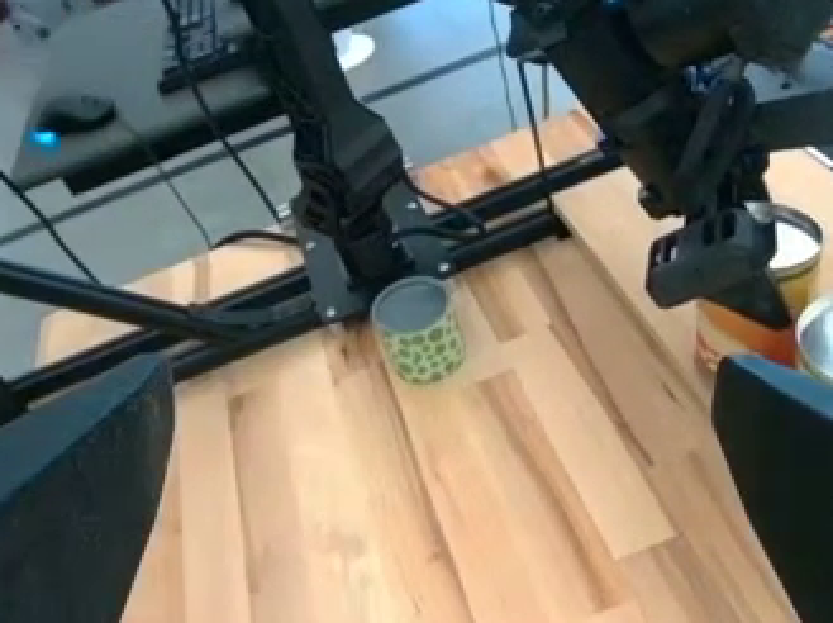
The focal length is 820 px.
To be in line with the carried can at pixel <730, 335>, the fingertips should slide 7.9 inches to the right.
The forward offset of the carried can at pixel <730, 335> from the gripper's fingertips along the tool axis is 13.5 inches.
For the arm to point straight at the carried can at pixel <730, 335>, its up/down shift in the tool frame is 6.6 inches down.
